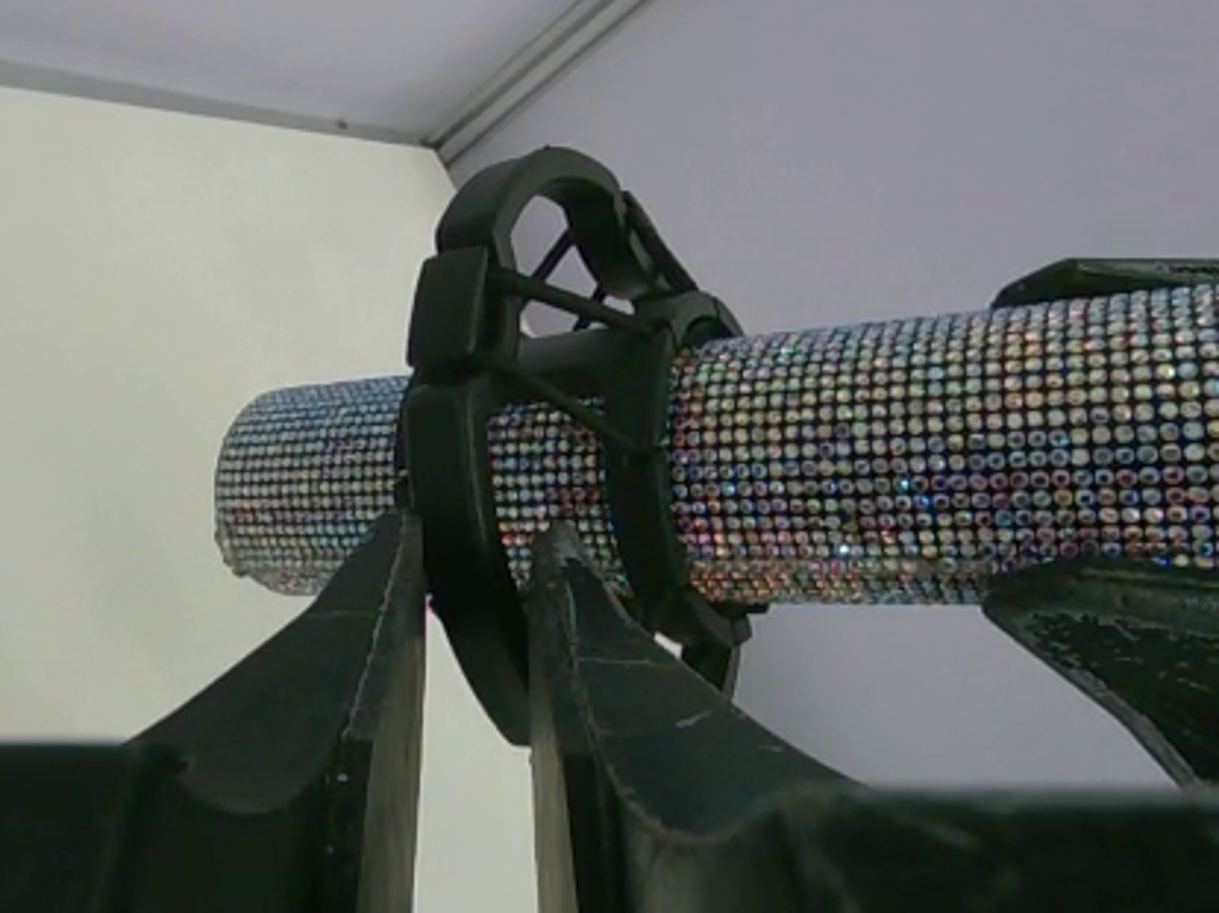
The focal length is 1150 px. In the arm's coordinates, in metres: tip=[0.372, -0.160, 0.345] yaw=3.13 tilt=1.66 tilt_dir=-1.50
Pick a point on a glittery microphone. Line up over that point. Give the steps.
Glittery microphone: pixel (1191, 430)
Going straight down, the gripper lands at: (471, 551)
Gap right in the picture ≈ 0.048 m
Gap up in the picture ≈ 0.003 m
Picture right, in the arm's axes = (cos(yaw), sin(yaw)) = (cos(3.13), sin(3.13)) = (-1.000, 0.012)
Picture up, in the arm's axes = (-sin(yaw), cos(yaw)) = (-0.012, -1.000)
Move = gap right * picture right + gap up * picture up = 0.048 * (-1.000, 0.012) + 0.003 * (-0.012, -1.000) = (-0.048, -0.002) m
New position = tip + move = (0.372, -0.160) + (-0.048, -0.002) = (0.324, -0.162) m
Distance to move = sqrt((-0.048)^2 + (-0.002)^2) = 0.048 m
Lined up before moving (within 0.02 m)? 0.048 >= 0.02, so no
